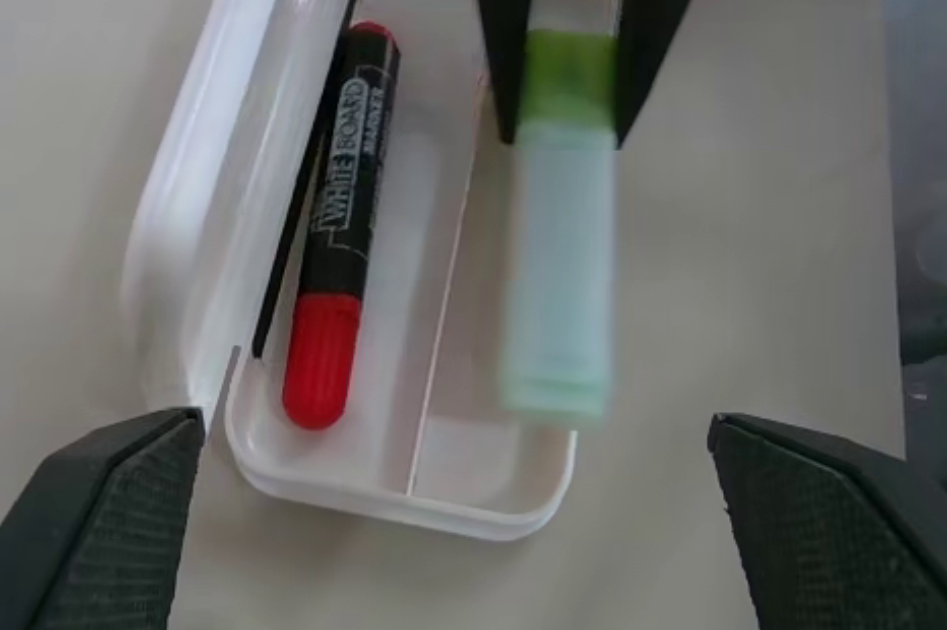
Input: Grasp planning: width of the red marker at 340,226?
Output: 0.7 in.
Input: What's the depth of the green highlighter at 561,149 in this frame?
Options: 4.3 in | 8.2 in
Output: 8.2 in
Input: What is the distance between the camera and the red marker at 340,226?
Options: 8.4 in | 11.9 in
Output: 8.4 in
